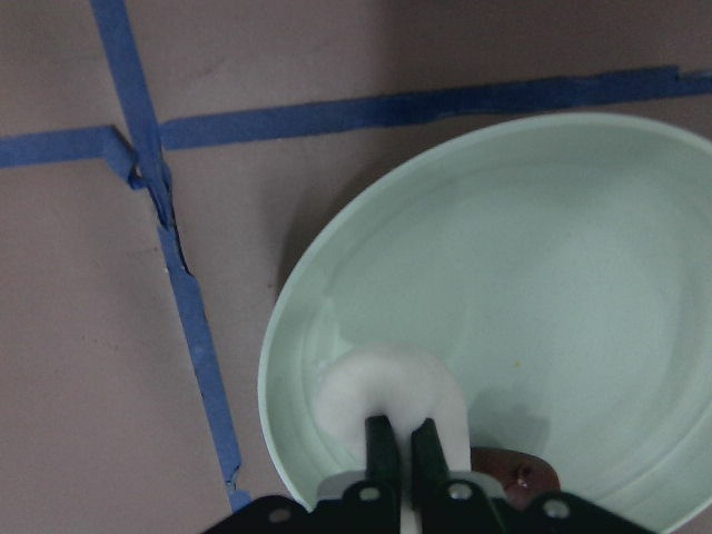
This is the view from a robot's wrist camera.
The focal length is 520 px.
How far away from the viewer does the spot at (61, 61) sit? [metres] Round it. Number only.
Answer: 0.16
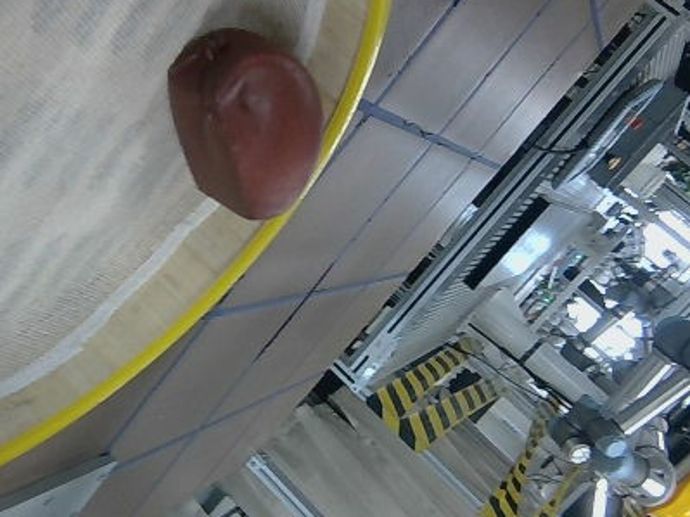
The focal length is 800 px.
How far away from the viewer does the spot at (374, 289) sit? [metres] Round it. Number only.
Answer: 1.25
